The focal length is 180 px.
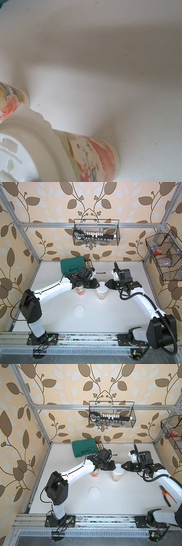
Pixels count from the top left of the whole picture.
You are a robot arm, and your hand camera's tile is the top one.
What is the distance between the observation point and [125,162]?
0.257 metres

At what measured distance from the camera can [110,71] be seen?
0.940ft

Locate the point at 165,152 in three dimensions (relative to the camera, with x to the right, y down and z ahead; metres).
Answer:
(0.083, 0.069, 0.246)

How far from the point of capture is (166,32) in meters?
0.272

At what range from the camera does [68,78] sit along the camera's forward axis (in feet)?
1.014

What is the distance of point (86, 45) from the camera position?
308 mm

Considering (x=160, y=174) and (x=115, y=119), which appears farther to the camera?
(x=115, y=119)

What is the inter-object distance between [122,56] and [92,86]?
2.26 inches

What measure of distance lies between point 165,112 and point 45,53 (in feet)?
0.695

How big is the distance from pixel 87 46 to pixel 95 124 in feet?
0.391

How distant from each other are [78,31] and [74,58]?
1.80 inches

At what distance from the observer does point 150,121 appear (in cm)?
25.7

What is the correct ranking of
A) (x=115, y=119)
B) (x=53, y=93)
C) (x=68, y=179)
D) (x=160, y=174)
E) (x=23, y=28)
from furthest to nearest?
(x=23, y=28), (x=53, y=93), (x=115, y=119), (x=160, y=174), (x=68, y=179)

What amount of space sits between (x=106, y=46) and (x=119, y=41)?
0.018 meters

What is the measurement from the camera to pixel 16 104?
0.962ft

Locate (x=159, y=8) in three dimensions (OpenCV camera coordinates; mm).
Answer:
(84, -103, 281)

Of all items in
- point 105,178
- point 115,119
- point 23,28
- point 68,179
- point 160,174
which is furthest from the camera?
point 23,28

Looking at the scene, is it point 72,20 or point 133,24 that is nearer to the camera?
point 133,24

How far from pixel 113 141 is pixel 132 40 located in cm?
13.5

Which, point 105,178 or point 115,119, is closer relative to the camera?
point 105,178

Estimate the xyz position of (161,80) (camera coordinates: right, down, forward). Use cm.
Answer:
(8.3, -1.2, 26.2)

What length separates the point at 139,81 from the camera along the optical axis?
271 millimetres

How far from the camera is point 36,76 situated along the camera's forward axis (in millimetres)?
333
